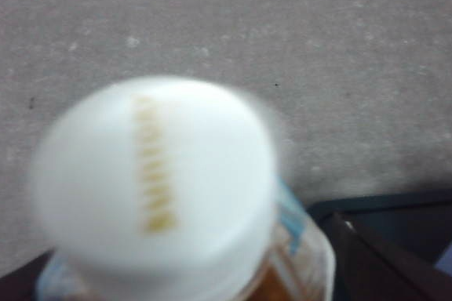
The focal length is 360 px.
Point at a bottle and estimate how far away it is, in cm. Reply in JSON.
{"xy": [164, 205], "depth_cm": 6.5}
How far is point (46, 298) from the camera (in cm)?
7.7
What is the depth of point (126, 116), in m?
0.08
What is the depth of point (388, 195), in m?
0.28
